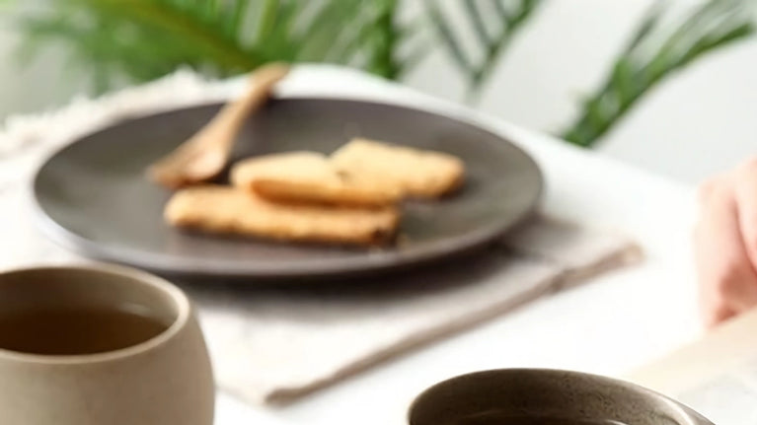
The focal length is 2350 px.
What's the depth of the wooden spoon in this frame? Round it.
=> 107 cm
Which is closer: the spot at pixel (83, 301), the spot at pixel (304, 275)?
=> The spot at pixel (83, 301)
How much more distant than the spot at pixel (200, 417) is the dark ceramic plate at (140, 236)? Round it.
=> 20 cm
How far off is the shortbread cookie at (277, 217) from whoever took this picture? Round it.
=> 99 cm
